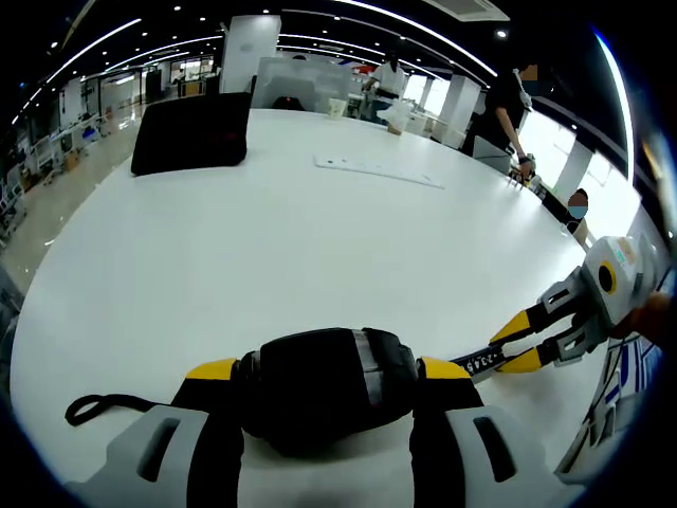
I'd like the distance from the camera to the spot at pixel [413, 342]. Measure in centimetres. approx. 18.1 centimetres
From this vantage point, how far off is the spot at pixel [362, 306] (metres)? approx. 0.199 metres
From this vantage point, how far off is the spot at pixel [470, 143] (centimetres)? approx. 113.9 centimetres
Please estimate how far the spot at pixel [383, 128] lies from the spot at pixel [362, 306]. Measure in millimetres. approx. 927 millimetres
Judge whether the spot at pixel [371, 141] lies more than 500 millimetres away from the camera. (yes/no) yes
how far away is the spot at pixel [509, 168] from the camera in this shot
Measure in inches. approx. 42.9 inches
